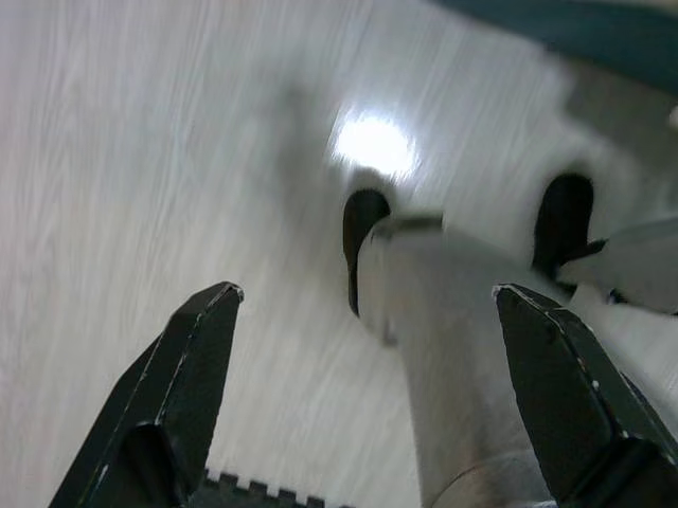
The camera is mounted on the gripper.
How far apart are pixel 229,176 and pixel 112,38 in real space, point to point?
9.0 inches

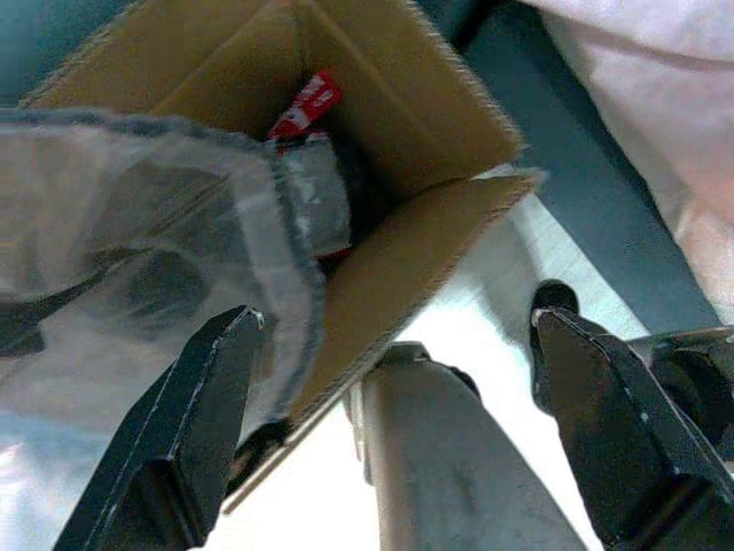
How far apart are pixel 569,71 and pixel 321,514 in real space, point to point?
24.3 inches

